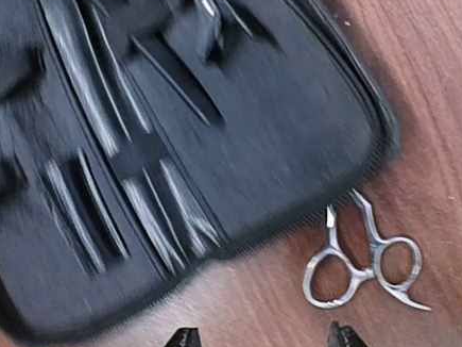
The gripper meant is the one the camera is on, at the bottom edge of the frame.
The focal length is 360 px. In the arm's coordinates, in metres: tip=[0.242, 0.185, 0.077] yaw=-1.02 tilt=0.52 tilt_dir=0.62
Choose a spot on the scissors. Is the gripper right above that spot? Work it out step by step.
Scissors: pixel (378, 244)
Going straight down, the gripper lands at: (269, 284)
Gap right in the image ≈ 0.050 m
Gap up in the image ≈ 0.017 m
Image right, in the arm's axes = (cos(yaw), sin(yaw)) = (cos(-1.02), sin(-1.02)) = (0.523, -0.852)
Image up, in the arm's axes = (-sin(yaw), cos(yaw)) = (0.852, 0.523)
Move = gap right * image right + gap up * image up = 0.050 * (0.523, -0.852) + 0.017 * (0.852, 0.523) = (0.041, -0.034) m
Target = tip + move = (0.242, 0.185) + (0.041, -0.034) = (0.283, 0.151) m
Distance to move = sqrt(0.041^2 + (-0.034)^2) = 0.053 m
Lined up (within 0.02 m)? 0.053 >= 0.02, so no
